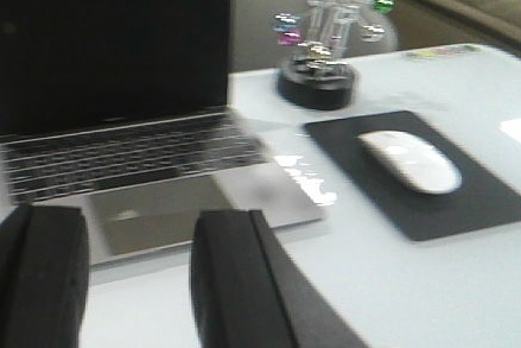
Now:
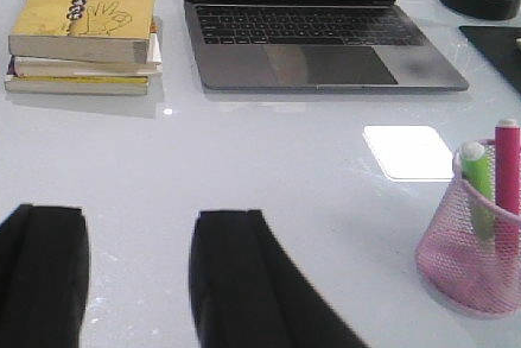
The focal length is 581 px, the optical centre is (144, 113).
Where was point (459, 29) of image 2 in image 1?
[303, 127]
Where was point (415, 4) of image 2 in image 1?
[252, 102]
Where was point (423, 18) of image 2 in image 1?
[263, 119]
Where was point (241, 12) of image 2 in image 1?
[59, 146]
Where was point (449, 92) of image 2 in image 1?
[304, 225]
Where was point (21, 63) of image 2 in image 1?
out of view
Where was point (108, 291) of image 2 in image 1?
out of view
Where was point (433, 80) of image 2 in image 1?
[285, 210]
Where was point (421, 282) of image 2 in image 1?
out of view
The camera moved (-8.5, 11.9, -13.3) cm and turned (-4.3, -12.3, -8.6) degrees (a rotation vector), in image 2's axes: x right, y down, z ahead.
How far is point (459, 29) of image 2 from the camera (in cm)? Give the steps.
Same point in image 1: (303, 127)
Lens distortion: small
Corrected for the turn = (303, 127) rotated by (4.3, 12.3, 8.6) degrees = (446, 118)
Disparity in y = 118 − 29 = 89 px
Pixels from centre = 118 − 113 = 5 px
Depth = (focal length × move down − pixels from centre × move ahead) ÷ disparity = (581 × 11.9 − 5 × (-13.3)) ÷ 89 = (6913.9 − (-66.5)) ÷ 89 = 6980.4 ÷ 89 = 78.4 cm
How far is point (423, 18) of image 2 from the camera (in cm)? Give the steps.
Same point in image 1: (263, 119)
Lens distortion: small
Corrected for the turn = (263, 119) rotated by (4.3, 12.3, 8.6) degrees = (402, 103)
Disparity in y = 103 − 18 = 85 px
Pixels from centre = 103 − 113 = -10 px
Depth = (focal length × move down − pixels from centre × move ahead) ÷ disparity = (581 × 11.9 − (-10) × (-13.3)) ÷ 85 = (6913.9 − 133) ÷ 85 = 6780.9 ÷ 85 = 79.8 cm
